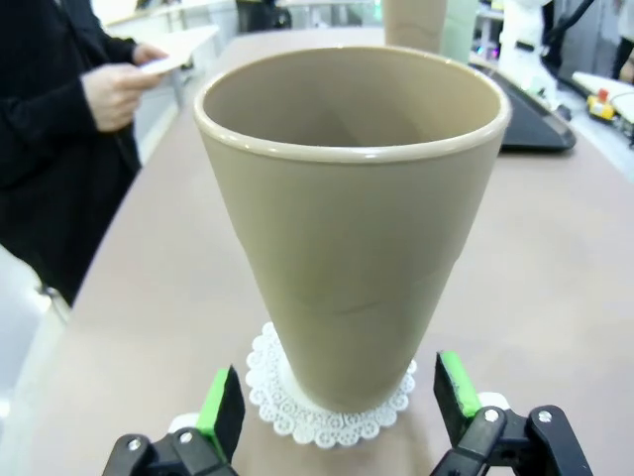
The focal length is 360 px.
What distance is the spot at x=172, y=301 from the camera at?
24 cm
Is the spot at x=142, y=171 or the spot at x=321, y=188 the nearer one?
The spot at x=321, y=188
Is the spot at x=487, y=416 less than 4 cm away from where the picture was taken? Reply YES or NO.
NO
Find the difference in distance from the camera, the spot at x=571, y=421 versus the spot at x=352, y=314.
5 cm
